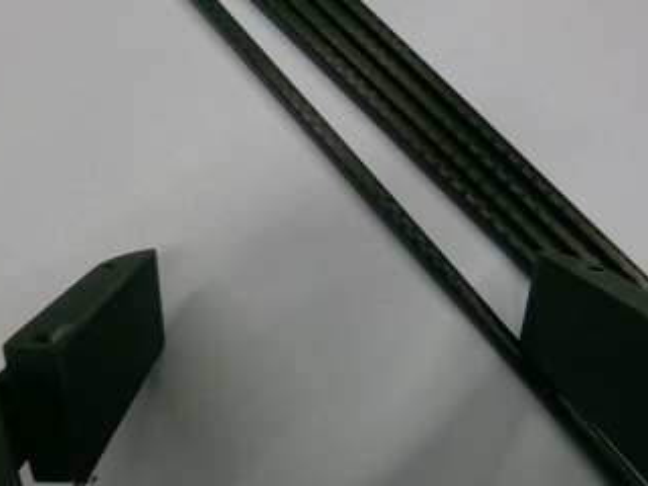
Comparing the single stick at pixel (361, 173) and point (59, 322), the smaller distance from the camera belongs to point (59, 322).
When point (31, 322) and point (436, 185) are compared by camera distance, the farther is point (436, 185).
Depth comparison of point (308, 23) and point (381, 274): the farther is point (308, 23).
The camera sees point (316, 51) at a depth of 130mm.
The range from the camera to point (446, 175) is 118mm.
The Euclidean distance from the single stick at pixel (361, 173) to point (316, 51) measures 42mm.
